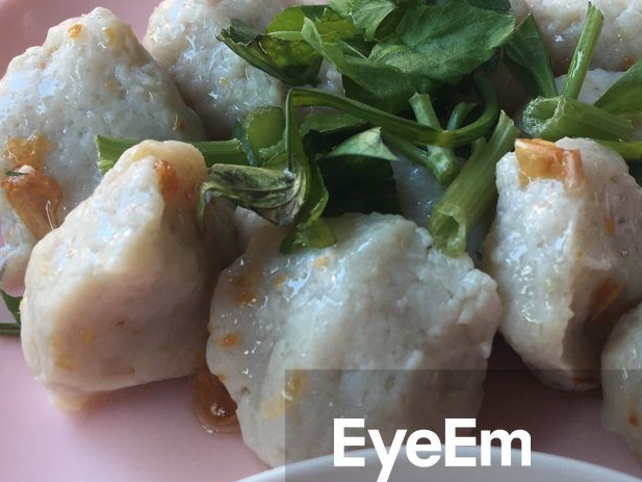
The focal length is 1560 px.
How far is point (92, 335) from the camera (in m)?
0.21
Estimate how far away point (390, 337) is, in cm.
20.5
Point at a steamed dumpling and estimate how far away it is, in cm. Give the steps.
Location: (349, 334)
Edge pixels: (207, 361), (497, 308)
Size in the image = sqrt((497 - 207)^2 + (361 - 308)^2) = 295 px
Actual size ≈ 3.9 cm
Distance = focal length * actual size / size in the image = 1560 * 3.9 / 295 = 20.6 cm
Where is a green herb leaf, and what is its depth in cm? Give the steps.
Location: (443, 43)
Edge pixels: (371, 62), (514, 23)
Size in the image = sqrt((514 - 371)^2 + (62 - 23)^2) = 148 px
Actual size ≈ 2.2 cm
Distance = focal length * actual size / size in the image = 1560 * 2.2 / 148 = 23.2 cm
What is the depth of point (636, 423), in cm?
21.2
